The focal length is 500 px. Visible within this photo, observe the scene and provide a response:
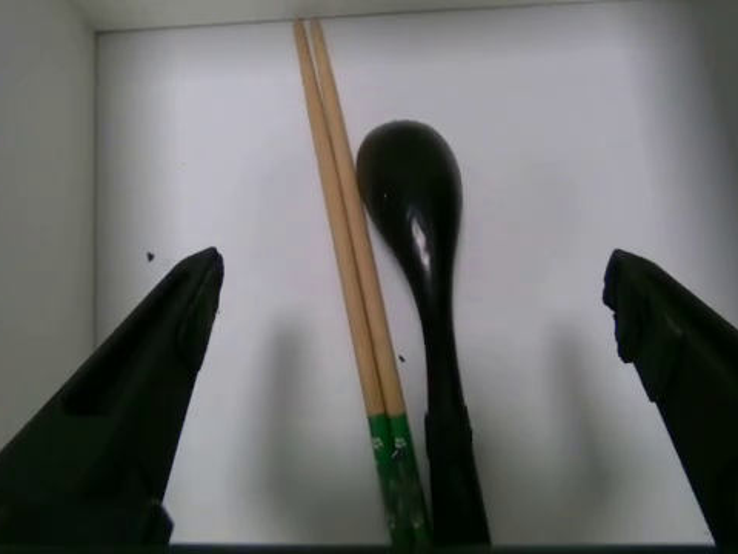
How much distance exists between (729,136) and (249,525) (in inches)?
9.71

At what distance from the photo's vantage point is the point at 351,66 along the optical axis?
213 millimetres

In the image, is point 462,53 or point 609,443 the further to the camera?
point 462,53

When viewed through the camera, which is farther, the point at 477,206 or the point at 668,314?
the point at 477,206

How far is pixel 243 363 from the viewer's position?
0.191 m

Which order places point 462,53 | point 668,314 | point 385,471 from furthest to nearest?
1. point 462,53
2. point 385,471
3. point 668,314

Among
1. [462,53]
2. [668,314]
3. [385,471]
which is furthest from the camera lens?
[462,53]

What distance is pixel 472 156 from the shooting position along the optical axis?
205 mm

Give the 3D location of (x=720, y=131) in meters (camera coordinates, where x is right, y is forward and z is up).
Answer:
(0.149, 0.206, 0.062)

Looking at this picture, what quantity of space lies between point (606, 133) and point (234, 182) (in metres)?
0.157

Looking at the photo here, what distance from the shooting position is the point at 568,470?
179 mm

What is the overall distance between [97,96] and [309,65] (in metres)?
0.090

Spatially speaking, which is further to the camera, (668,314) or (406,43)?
(406,43)

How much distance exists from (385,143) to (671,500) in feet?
0.548

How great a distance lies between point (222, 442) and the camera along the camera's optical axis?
185 mm

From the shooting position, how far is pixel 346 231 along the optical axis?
0.199 meters

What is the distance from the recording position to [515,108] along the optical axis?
0.686 ft

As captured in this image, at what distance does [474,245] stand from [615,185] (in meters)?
0.065

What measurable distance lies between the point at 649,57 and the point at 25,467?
0.253 m

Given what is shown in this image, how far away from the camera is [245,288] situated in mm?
196

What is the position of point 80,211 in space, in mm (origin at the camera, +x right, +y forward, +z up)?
(-109, 190, 25)

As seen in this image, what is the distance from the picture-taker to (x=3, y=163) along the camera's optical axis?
146 mm

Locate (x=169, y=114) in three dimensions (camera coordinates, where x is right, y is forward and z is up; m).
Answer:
(-0.084, 0.212, 0.068)
